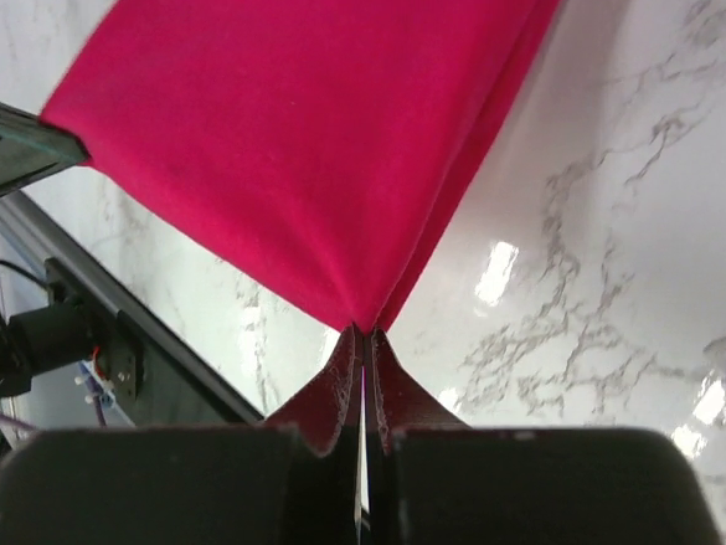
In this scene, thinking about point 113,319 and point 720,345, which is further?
point 113,319

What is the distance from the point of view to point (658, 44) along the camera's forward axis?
14.7cm

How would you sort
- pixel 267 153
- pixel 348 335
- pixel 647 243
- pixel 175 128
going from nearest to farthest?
pixel 348 335 → pixel 647 243 → pixel 267 153 → pixel 175 128

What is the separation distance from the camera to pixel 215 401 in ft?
1.252

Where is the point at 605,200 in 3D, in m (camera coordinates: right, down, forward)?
(0.085, -0.025, 0.168)

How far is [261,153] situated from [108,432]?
0.167 m

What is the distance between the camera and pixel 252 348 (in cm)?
33.3

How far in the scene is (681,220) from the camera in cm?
15.4

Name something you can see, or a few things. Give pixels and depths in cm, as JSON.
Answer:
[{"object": "cloth", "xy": [312, 135], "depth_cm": 18.4}]

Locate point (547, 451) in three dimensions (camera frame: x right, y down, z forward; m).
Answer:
(0.013, 0.012, 0.033)

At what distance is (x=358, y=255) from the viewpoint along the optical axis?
16.2cm

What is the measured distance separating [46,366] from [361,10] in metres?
0.438

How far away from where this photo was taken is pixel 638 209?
0.162 metres

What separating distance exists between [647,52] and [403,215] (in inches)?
3.61

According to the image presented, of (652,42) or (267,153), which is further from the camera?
(267,153)

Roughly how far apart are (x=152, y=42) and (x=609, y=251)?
8.50 inches

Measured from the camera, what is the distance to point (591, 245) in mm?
174

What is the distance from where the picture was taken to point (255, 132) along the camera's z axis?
194mm
